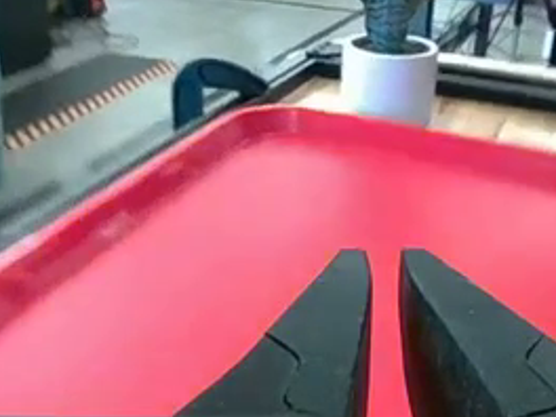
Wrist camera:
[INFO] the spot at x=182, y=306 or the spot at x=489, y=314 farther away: the spot at x=182, y=306
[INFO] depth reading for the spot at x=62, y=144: 289 cm
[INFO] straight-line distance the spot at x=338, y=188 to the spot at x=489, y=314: 46 cm
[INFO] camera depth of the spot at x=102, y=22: 447 cm
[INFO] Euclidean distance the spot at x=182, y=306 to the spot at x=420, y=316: 32 cm
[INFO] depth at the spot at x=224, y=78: 68 cm
